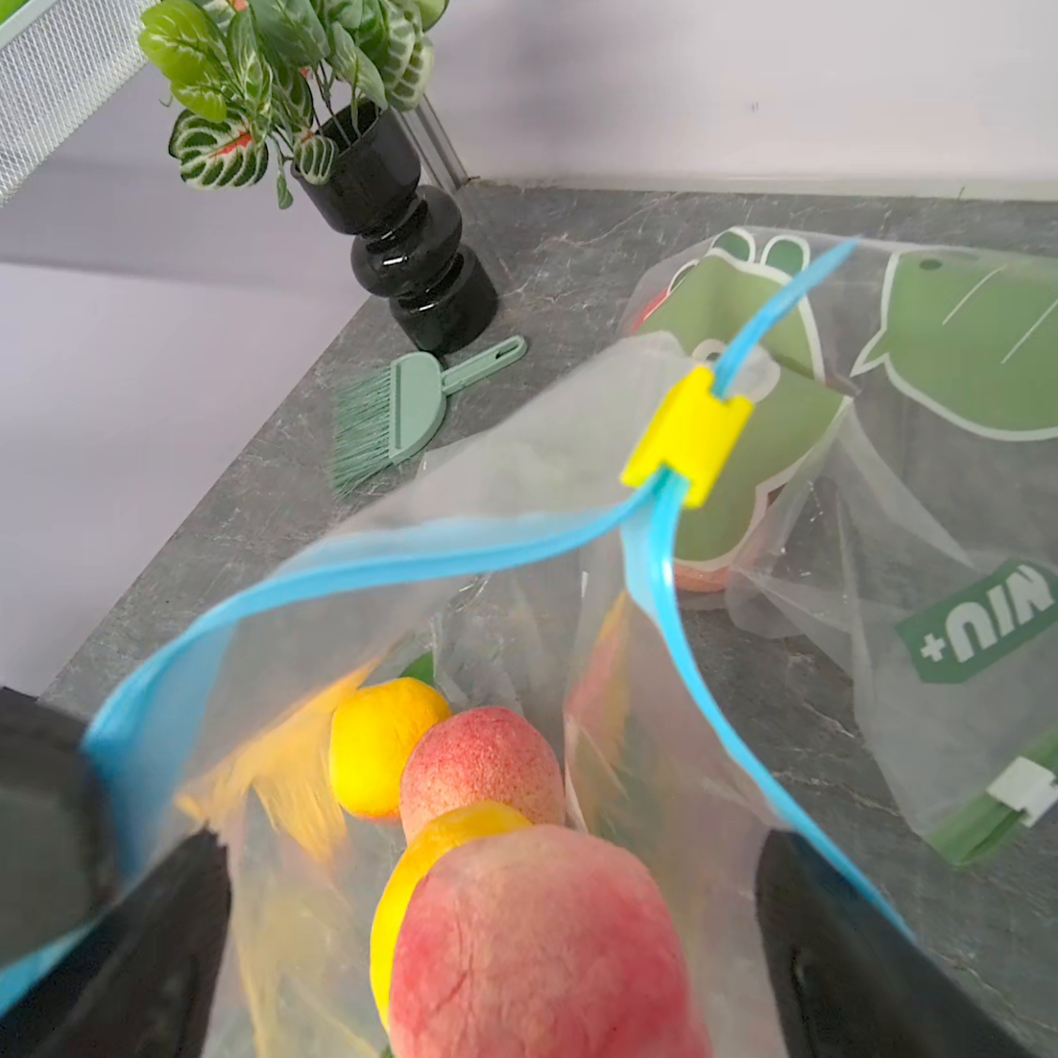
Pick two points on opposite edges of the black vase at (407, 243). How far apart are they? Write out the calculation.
Actual size ≈ 18.0 cm
Edge pixels: (343, 148), (472, 340)
Size in pixels = √((472 - 343)² + (340 - 148)²) = 231 px
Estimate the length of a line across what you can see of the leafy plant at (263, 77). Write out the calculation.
Actual size ≈ 15.4 cm
Edge pixels: (167, 77), (428, 77)
Size in pixels = 428 - 167 = 261 px
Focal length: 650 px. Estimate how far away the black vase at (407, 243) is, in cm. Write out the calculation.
Distance from the camera = focal length × actual size / size in pixels = 650 × 18.0 / 231 = 50.6 cm
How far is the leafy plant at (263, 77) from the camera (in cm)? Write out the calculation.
Distance from the camera = focal length × actual size / size in pixels = 650 × 15.4 / 261 = 38.4 cm
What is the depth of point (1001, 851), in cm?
24.5
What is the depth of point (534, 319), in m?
0.559
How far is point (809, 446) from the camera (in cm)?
29.1
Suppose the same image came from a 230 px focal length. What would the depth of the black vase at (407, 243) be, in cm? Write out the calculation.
Distance from the camera = focal length × actual size / size in pixels = 230 × 18.0 / 231 = 17.9 cm
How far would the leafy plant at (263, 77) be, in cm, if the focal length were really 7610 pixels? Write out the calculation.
Distance from the camera = focal length × actual size / size in pixels = 7610 × 15.4 / 261 = 449.0 cm
